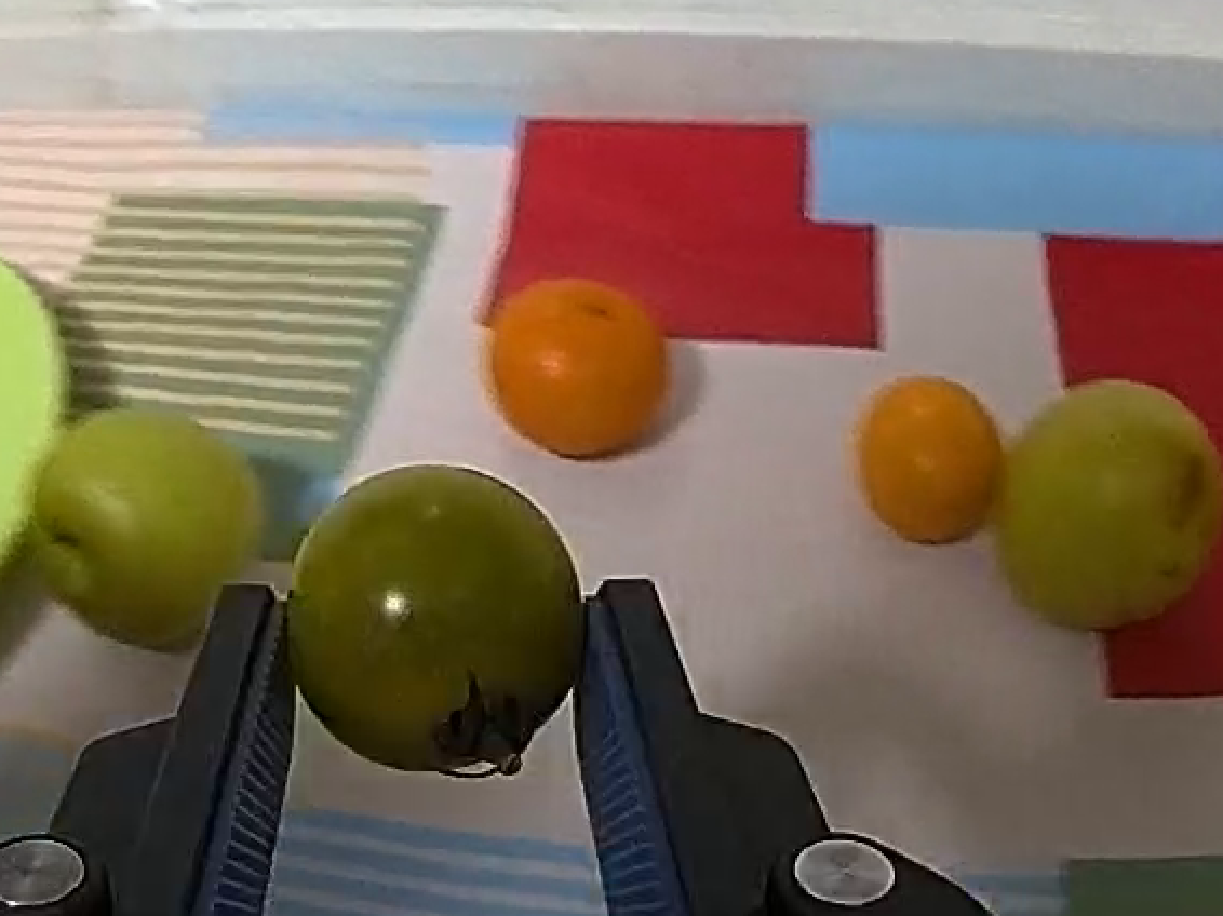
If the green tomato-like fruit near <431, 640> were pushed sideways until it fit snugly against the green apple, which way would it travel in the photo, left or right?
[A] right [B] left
B
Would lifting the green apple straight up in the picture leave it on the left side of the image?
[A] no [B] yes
B
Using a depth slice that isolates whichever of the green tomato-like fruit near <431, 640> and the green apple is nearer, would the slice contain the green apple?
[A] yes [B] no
B
